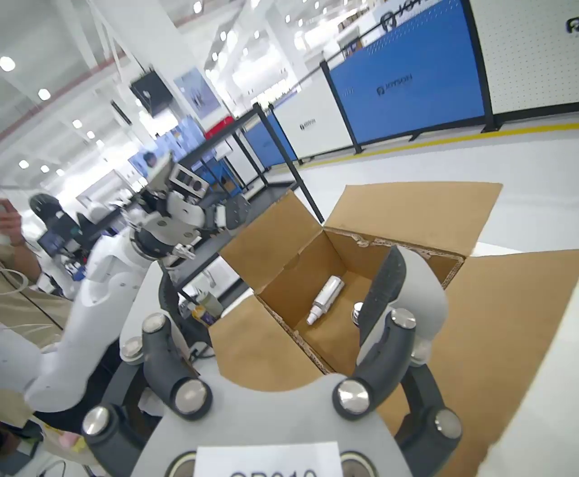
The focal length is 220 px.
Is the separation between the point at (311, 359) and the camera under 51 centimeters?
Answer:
Yes.
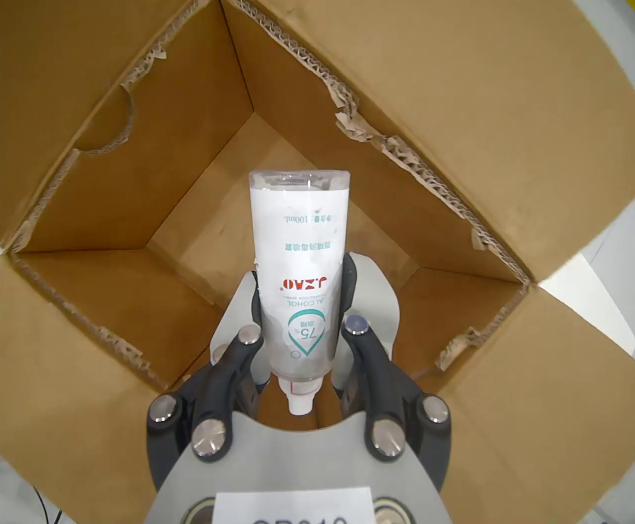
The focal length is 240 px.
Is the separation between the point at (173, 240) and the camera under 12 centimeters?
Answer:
No.
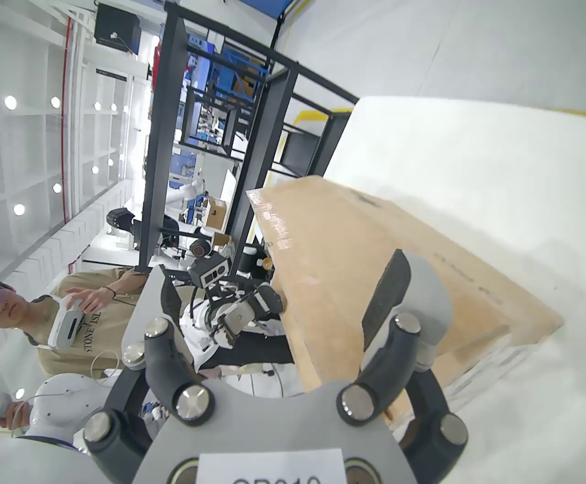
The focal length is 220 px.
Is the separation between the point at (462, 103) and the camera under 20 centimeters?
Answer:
No.
